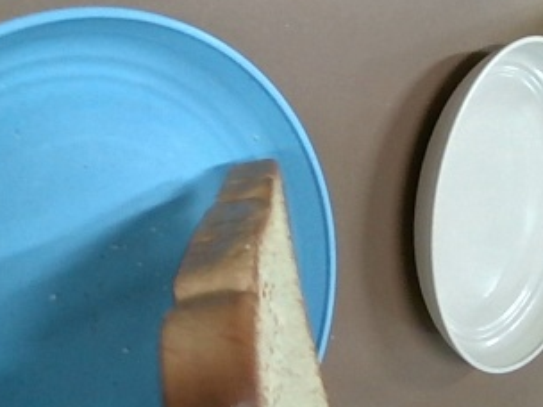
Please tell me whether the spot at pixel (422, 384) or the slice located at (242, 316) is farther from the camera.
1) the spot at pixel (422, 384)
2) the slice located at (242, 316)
1) the spot at pixel (422, 384)
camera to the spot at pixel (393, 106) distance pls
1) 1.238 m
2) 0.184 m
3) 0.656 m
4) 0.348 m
4) 0.348 m
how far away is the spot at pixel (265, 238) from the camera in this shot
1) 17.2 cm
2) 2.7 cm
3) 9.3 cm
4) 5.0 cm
1) 17.2 cm
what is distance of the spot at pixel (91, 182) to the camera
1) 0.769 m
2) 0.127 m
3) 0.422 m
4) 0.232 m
4) 0.232 m
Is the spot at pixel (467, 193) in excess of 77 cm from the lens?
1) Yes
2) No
2) No
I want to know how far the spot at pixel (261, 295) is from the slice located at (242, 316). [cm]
1.7 cm
